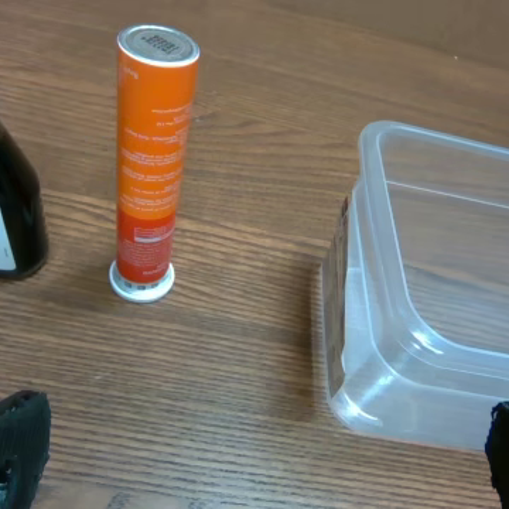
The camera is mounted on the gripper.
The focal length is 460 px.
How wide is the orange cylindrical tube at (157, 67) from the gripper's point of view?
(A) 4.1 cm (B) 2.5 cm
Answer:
B
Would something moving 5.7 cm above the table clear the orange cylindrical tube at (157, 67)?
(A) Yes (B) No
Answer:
B
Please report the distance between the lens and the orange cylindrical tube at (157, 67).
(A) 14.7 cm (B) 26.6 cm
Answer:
A
